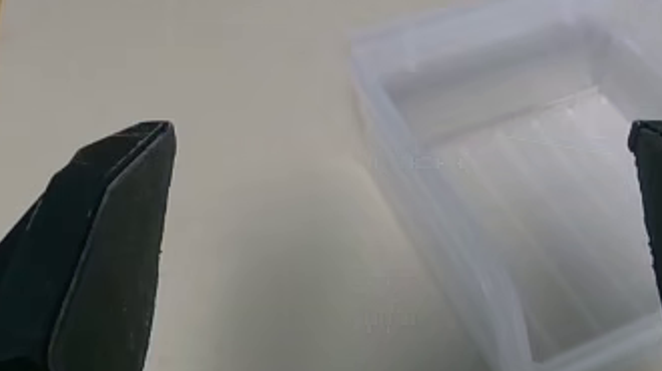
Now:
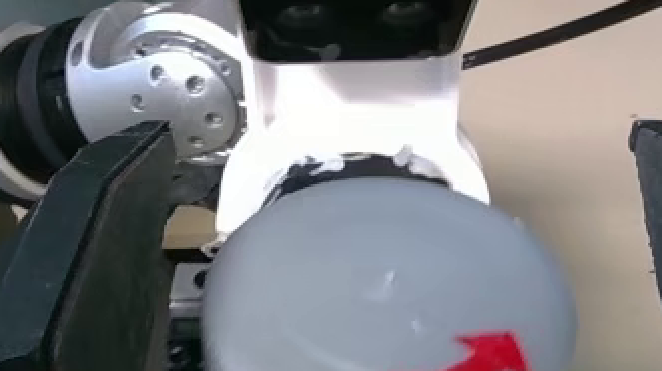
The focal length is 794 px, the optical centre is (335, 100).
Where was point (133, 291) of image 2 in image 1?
on the gripper
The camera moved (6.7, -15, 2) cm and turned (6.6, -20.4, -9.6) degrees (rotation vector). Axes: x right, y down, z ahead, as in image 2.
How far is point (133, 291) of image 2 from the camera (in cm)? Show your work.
In image 1: it moves with the camera, so can't triangulate
Depth ≈ 10.5 cm
